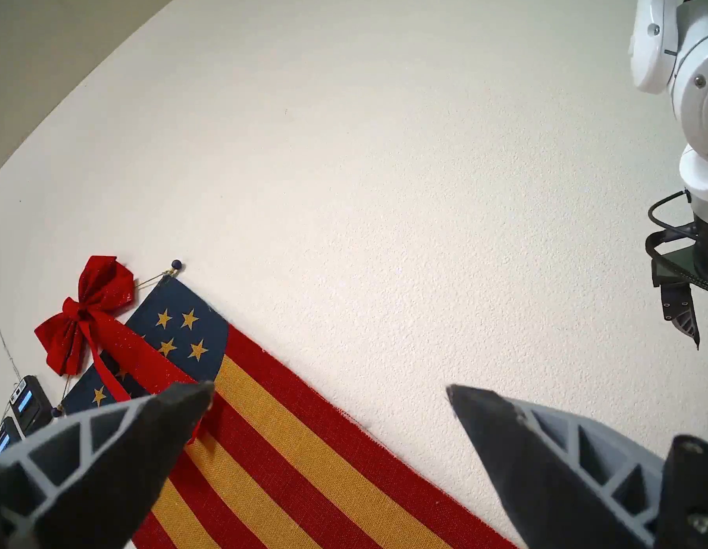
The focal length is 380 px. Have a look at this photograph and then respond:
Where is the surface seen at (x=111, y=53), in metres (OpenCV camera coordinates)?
(-1.043, -0.976, 1.464)

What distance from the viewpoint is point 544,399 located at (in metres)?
0.446

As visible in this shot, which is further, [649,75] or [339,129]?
[339,129]

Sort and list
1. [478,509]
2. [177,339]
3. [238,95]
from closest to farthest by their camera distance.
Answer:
1. [478,509]
2. [177,339]
3. [238,95]

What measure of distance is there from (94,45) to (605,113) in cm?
183.4

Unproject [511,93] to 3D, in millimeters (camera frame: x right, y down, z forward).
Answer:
(300, -342, 705)

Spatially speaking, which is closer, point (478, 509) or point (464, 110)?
point (478, 509)

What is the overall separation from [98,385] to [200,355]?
0.225 meters

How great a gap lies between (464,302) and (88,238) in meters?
0.895

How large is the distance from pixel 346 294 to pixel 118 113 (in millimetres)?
1124

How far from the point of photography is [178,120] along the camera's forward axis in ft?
3.309

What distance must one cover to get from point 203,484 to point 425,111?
0.749m

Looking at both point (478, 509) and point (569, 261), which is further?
point (569, 261)

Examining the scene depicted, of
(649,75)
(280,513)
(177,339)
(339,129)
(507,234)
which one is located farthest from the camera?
(339,129)

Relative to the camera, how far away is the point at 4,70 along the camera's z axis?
46.90 inches

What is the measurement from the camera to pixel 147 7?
1.452 m

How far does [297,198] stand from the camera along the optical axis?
2.373ft

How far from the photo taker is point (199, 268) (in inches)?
27.89

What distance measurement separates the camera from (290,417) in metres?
0.506

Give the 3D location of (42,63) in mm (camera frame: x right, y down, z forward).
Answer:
(-1256, -876, 1283)

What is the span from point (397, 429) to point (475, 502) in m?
0.123

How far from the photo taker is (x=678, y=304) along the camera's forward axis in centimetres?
29.9

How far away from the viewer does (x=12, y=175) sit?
1.277 metres
